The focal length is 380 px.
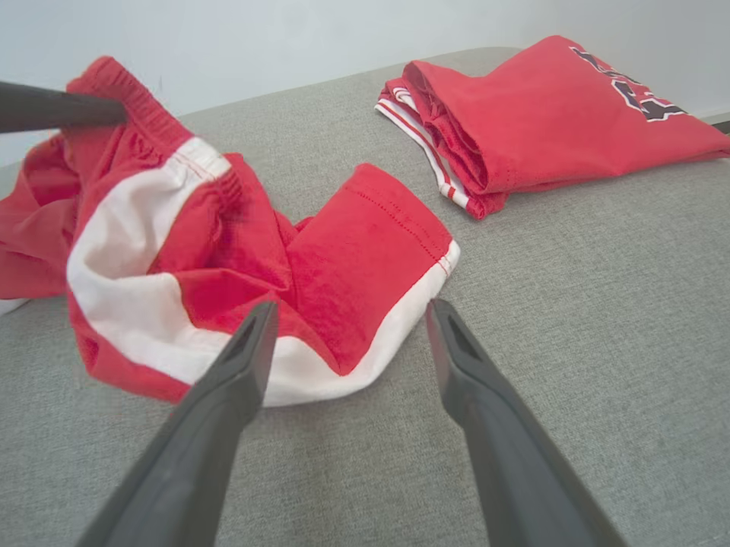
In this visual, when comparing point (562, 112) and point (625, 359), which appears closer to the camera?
point (625, 359)

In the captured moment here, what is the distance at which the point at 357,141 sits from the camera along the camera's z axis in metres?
0.297

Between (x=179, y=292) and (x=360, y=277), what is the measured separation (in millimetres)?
82

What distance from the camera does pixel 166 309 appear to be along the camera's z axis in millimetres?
148

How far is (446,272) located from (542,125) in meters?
0.120

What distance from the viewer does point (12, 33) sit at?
0.468 m

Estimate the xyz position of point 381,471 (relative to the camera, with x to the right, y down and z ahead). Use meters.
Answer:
(0.007, 0.081, 0.146)

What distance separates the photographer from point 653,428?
5.79 inches

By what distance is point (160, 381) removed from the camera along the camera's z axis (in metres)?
0.140

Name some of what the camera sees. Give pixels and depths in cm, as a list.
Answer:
- white-edged leg hem (402, 334): 17.5 cm

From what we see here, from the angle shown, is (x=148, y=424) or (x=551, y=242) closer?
(x=148, y=424)

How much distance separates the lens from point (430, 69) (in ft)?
0.931

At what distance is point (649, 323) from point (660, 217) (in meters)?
0.078

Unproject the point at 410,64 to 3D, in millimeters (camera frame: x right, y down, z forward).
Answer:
(36, -163, 300)

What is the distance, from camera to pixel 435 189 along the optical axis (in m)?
0.246

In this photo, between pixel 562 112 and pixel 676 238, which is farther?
pixel 562 112

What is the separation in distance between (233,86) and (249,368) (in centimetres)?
59.2

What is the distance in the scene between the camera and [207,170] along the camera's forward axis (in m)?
0.191
